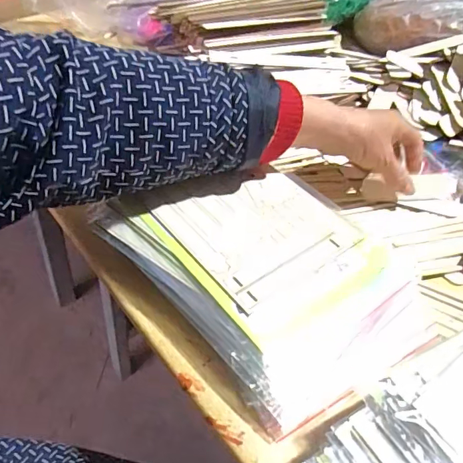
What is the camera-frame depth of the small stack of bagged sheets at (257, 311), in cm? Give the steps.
Edge pixels: (111, 200), (303, 422)
Actual size parallel to the image plane ≈ 24.4 cm
Size in the image = √((303 − 111)² + (422 − 200)²) = 294 px
Focal length ≈ 450 px
Distance = focal length × actual size ÷ size in the image = 450 × 24.4 ÷ 294 = 37.3 cm
